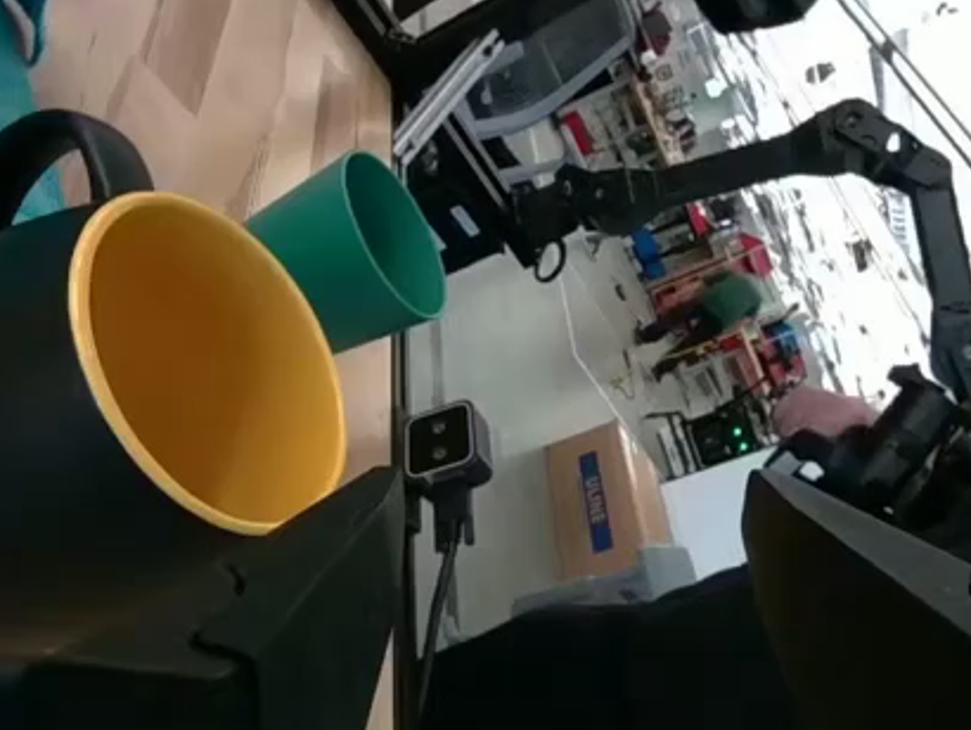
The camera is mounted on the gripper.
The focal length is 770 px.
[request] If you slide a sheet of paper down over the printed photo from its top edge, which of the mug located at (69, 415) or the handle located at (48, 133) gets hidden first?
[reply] the handle
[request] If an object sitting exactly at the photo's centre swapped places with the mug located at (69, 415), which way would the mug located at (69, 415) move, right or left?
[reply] right
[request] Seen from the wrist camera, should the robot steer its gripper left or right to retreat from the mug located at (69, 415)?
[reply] right
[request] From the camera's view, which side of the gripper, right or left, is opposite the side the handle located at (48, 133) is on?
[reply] right
